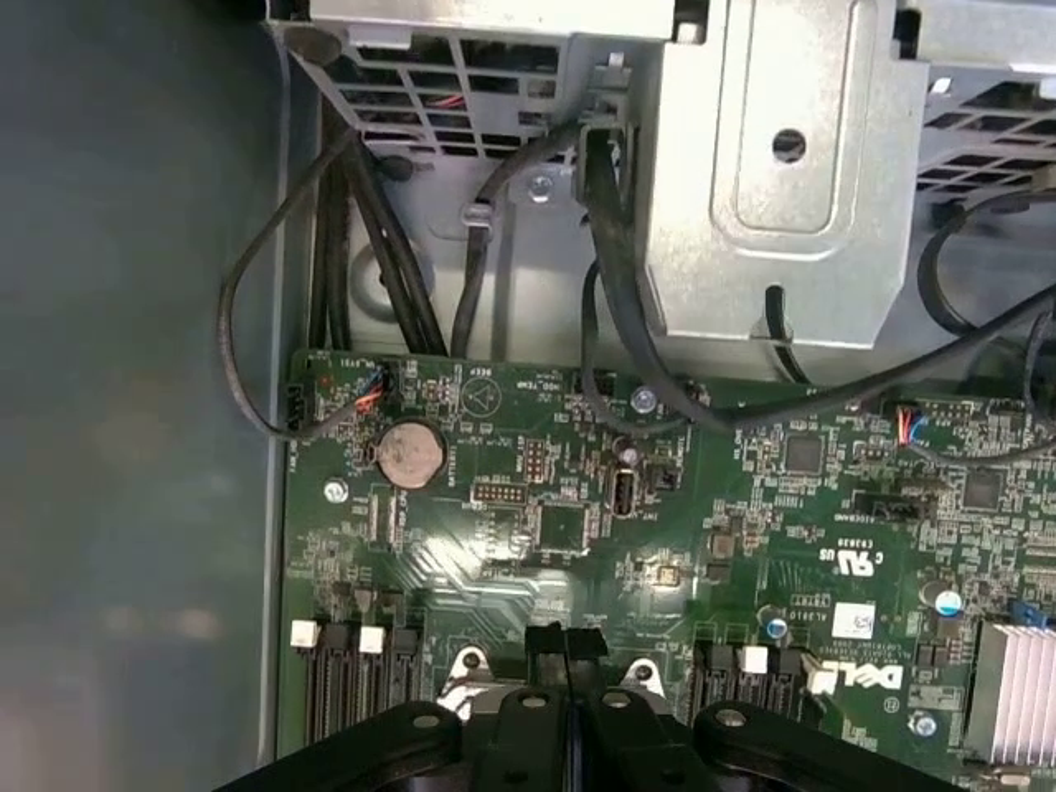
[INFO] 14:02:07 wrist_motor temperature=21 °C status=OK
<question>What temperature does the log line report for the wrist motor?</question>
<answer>21 °C</answer>
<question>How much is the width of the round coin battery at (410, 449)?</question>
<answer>I'd estimate 21 mm.</answer>
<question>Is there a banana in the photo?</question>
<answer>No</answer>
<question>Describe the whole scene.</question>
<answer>The inside of an open computer case is seen from above, with a green circuit board covered in chips, connectors and memory slots. Silvery metal housings and dark cables run along the top, and a plain blue-grey surface lies to the left. A black gripper reaches in from the bottom edge.</answer>
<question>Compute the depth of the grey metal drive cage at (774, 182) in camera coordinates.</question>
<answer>It's 119 mm away.</answer>
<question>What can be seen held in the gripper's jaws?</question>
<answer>Nothing visible</answer>
